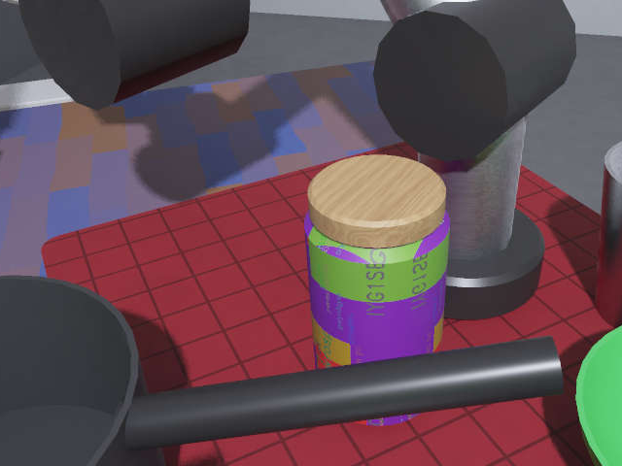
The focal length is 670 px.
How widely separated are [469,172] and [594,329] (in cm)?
13.4

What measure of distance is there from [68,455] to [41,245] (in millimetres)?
224

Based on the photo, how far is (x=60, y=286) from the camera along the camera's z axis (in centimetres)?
33.9

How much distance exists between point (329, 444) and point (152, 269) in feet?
0.689

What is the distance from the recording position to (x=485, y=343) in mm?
416

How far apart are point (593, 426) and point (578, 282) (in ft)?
0.512

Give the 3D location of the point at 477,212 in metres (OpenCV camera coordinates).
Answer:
(0.104, -0.013, 0.409)

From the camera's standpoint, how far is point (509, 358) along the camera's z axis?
23.9cm

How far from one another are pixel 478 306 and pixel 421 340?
103 mm

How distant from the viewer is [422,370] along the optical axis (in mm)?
245

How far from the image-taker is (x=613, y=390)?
34.6 centimetres

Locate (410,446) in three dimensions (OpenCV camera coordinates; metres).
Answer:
(0.054, 0.115, 0.357)

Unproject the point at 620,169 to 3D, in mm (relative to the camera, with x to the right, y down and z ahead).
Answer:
(194, -40, 409)

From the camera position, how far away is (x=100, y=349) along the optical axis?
1.155 feet

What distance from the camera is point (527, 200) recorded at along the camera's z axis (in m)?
0.550

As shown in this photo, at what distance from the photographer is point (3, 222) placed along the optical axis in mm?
570

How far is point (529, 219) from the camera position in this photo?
465 mm
